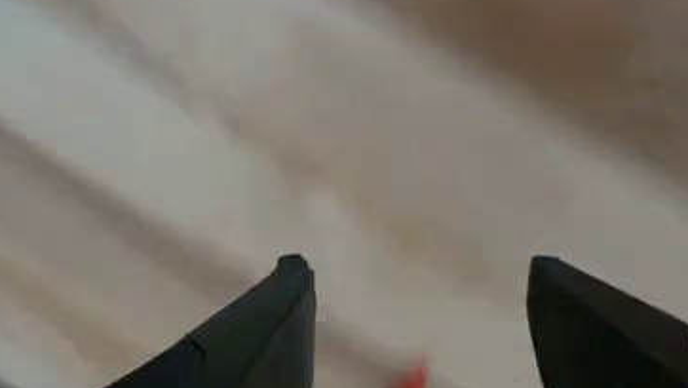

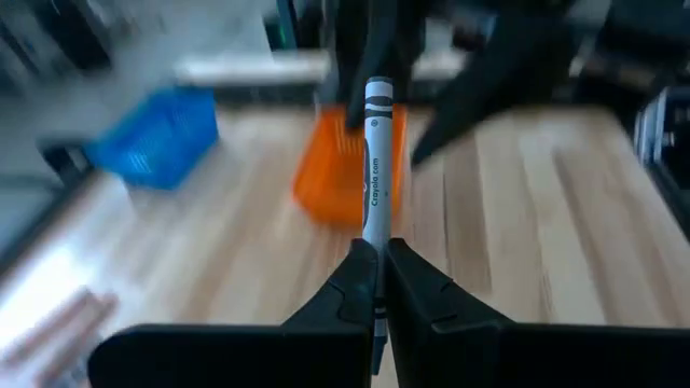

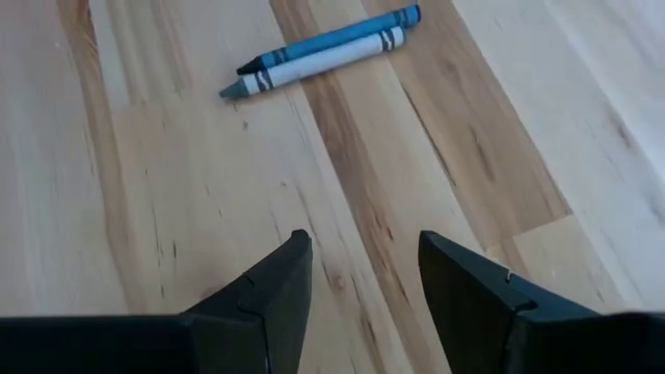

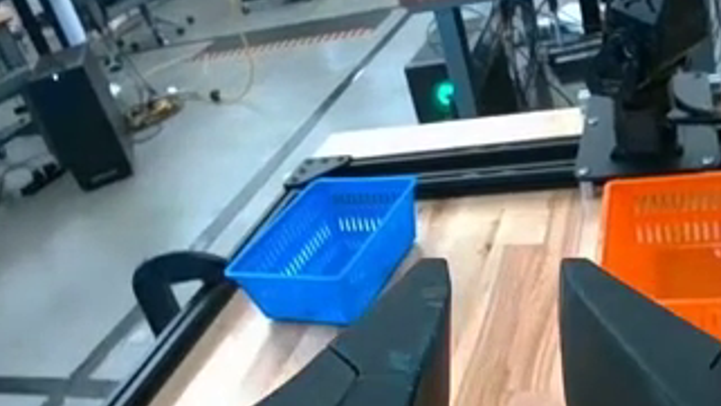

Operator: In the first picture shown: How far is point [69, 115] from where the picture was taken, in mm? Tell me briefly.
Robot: The camera is 192 millimetres from point [69, 115].
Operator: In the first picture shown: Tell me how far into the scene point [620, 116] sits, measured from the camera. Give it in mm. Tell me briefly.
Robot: Depth: 159 millimetres.
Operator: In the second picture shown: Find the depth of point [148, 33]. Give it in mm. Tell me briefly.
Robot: The depth is 3380 millimetres.
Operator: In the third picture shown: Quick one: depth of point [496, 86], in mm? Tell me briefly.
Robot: Depth: 158 millimetres.
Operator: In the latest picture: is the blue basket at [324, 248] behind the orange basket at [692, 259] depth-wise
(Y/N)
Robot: Y
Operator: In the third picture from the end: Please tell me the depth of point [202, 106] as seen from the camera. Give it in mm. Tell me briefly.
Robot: The camera is 524 millimetres from point [202, 106].
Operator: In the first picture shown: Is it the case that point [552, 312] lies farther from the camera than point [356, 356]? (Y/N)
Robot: N
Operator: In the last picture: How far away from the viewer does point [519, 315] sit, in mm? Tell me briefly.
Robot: That's 535 millimetres.
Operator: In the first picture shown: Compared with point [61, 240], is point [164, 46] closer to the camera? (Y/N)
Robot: Y
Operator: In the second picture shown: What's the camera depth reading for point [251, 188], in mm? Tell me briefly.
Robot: It's 457 millimetres away.
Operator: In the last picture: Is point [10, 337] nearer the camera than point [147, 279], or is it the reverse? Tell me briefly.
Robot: Point [147, 279] is nearer.
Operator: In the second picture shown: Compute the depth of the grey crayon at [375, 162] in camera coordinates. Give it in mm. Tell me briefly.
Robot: The camera is 104 millimetres from the grey crayon at [375, 162].
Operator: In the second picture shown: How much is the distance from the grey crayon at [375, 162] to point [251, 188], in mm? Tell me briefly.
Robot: Close to 377 millimetres.
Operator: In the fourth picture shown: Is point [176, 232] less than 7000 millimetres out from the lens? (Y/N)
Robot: Y
